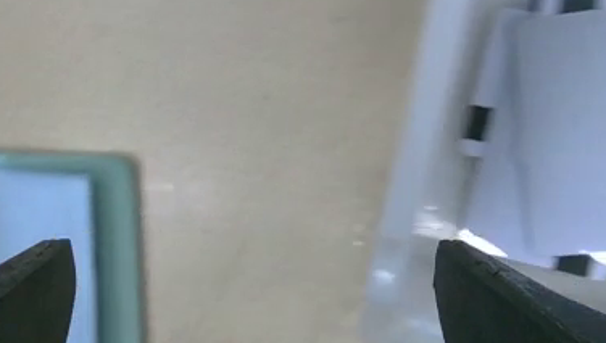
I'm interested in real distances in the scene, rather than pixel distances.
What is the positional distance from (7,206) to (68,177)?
33mm

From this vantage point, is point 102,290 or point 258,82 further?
point 102,290

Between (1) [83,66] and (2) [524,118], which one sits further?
(1) [83,66]

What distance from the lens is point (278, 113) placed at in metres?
0.28

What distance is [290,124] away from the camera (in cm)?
27.6

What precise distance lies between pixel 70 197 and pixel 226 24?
10.1 centimetres

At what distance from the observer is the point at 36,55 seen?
28.7cm

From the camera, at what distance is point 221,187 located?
28.7cm

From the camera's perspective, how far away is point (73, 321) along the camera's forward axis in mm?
310

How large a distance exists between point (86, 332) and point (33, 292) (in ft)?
0.68

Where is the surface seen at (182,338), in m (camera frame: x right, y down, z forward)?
(-0.053, 0.073, 0.308)

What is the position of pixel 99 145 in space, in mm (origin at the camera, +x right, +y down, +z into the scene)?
(-87, -11, 292)

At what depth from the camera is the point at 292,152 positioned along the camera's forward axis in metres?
0.28

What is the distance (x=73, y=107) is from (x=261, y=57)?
0.278 feet

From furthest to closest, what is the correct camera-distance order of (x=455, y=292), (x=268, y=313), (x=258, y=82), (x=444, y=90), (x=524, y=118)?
(x=268, y=313)
(x=258, y=82)
(x=524, y=118)
(x=444, y=90)
(x=455, y=292)

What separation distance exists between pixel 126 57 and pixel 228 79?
4.4cm

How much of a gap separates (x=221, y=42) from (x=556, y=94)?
12.5 cm

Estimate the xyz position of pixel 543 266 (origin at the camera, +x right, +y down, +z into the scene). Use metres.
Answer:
(0.088, 0.035, 0.265)

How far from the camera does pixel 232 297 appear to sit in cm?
29.9

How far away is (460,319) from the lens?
0.436ft

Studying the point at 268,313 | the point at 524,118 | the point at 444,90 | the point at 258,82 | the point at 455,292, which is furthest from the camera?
the point at 268,313

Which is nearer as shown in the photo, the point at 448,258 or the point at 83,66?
the point at 448,258

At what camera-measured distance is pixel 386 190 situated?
0.28m
